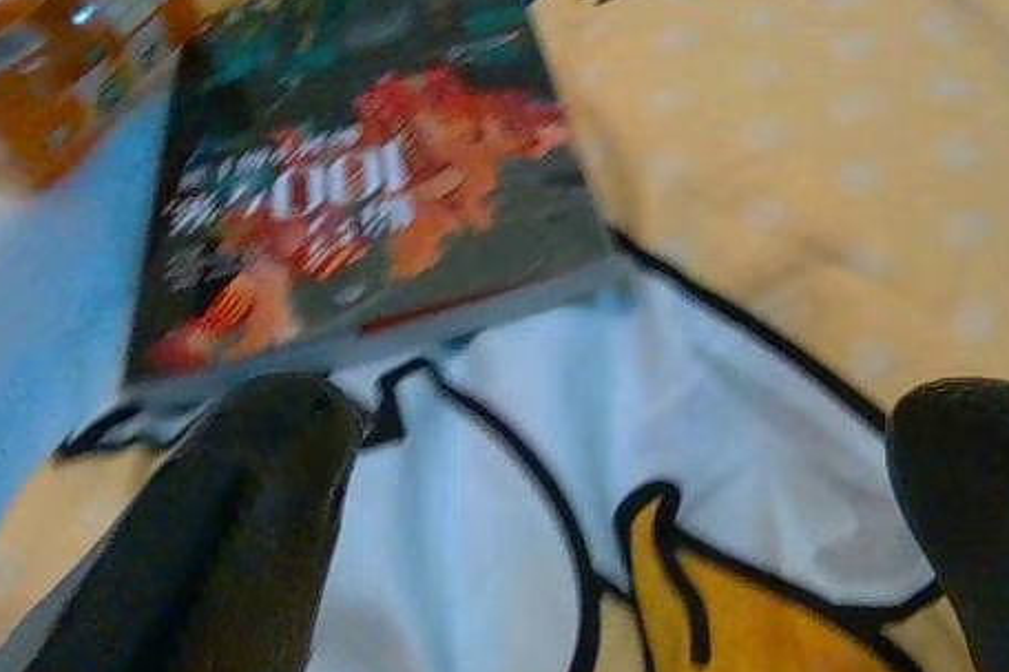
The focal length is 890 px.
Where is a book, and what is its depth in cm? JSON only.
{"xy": [370, 166], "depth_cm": 28.0}
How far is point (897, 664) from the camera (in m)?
0.208
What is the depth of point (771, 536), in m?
0.222
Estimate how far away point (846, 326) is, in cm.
23.0
